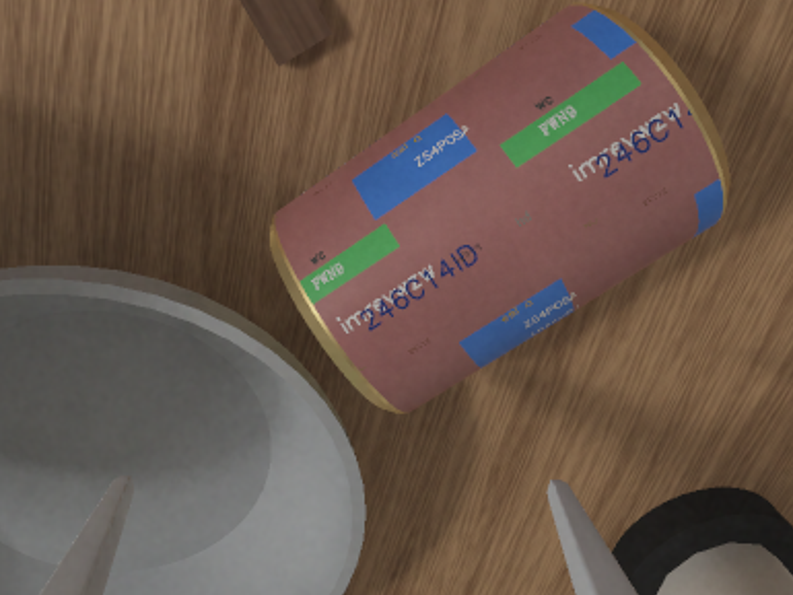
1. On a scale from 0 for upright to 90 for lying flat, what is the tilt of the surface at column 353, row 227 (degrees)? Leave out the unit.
36
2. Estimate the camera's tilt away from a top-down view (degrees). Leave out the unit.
29
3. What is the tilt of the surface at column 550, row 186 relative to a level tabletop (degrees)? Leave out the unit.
24
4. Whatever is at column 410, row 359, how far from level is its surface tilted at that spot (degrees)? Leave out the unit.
7
